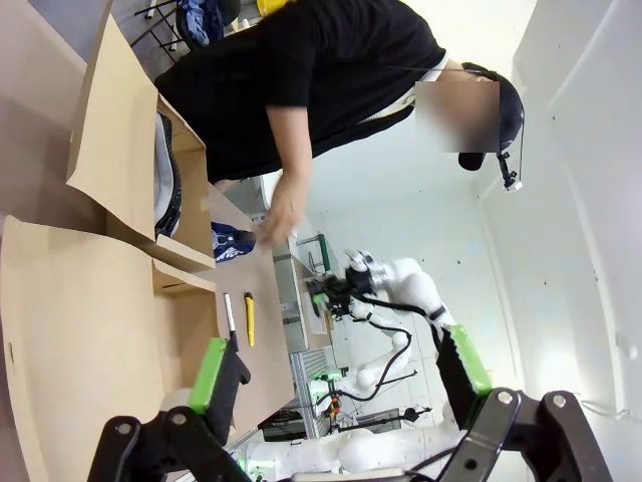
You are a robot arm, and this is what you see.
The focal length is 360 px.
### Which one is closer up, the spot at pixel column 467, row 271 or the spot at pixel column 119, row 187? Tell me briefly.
The nearer one is the spot at pixel column 119, row 187.

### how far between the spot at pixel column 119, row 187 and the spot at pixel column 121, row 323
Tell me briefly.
Somewhere around 0.14 m.

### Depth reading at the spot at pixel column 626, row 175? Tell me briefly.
1.58 m or so.

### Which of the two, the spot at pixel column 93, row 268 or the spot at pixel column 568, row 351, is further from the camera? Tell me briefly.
Farther: the spot at pixel column 568, row 351

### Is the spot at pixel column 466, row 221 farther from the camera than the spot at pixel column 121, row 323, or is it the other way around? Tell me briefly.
The spot at pixel column 466, row 221 lies farther out.

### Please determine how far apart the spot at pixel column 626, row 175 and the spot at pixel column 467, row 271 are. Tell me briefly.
My estimate is 2.15 m.

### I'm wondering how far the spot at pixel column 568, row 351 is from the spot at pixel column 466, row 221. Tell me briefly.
Around 1.90 m, point to point.

